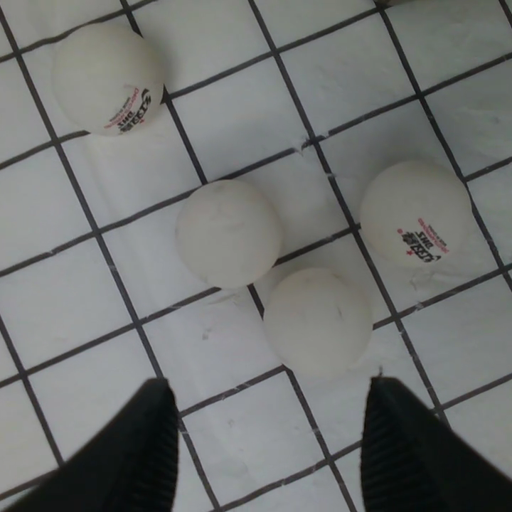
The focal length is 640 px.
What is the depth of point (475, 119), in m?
0.266
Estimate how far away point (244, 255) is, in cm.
22.3
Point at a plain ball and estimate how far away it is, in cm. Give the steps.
Position in the image: (317, 321)
Edge pixels: (280, 281), (355, 364)
Apparent size = sqrt((355 - 280)**2 + (364 - 281)**2) = 112 px
Real size ~ 3.9 cm
Depth = focal length * real size / apparent size = 640 * 3.9 / 112 = 22.3 cm
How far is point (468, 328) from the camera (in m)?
0.259
